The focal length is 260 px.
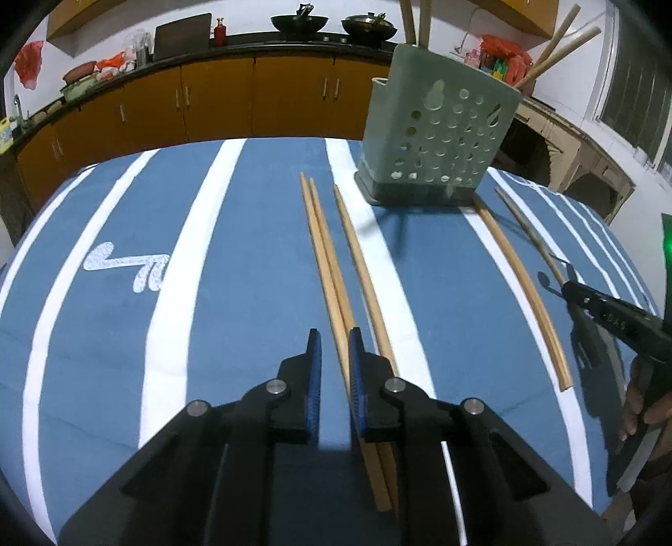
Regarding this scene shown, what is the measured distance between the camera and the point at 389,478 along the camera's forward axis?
0.301 ft

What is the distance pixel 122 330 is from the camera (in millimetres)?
119

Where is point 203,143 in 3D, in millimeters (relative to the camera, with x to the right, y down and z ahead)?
(-176, -174, 280)

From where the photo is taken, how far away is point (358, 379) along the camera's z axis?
8.1 cm

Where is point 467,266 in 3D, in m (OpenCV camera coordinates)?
(0.108, -0.006, 0.192)

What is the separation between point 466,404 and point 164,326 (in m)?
0.155

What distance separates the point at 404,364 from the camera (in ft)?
0.440

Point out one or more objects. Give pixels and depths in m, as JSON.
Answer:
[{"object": "pale green perforated utensil holder", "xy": [437, 139], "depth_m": 0.181}, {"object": "blue cloth", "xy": [252, 261], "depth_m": 0.168}]

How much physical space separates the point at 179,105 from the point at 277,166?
1.271m

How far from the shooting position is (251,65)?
88.1 centimetres

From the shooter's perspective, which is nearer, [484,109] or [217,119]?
[484,109]

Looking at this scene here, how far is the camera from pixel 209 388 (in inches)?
4.38

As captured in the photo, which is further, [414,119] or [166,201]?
[166,201]

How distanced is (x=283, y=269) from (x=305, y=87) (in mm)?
1264

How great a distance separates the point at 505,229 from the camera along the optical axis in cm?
24.3

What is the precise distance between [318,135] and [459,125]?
1.269 metres

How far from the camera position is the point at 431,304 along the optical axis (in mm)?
163

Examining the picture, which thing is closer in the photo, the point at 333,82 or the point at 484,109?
the point at 484,109
